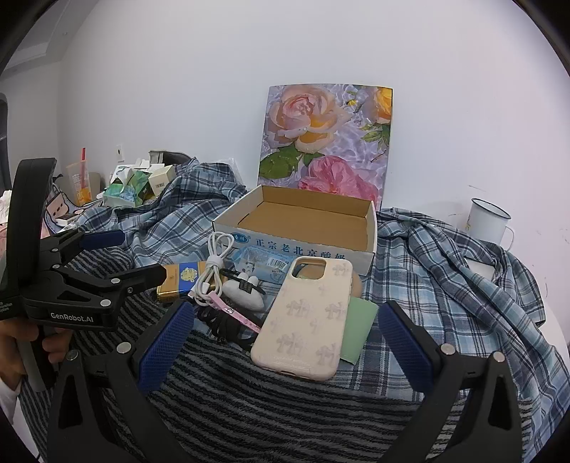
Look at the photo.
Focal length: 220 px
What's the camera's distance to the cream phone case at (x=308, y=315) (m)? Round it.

0.19 m.

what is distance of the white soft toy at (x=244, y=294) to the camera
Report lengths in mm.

208 mm.

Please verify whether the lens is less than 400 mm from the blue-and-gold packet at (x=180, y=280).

Yes.

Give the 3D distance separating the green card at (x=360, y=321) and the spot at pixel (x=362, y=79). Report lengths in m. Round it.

0.49 m.

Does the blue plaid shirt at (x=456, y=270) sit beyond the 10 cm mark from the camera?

Yes.

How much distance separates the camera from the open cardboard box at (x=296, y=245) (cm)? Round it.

29 cm.

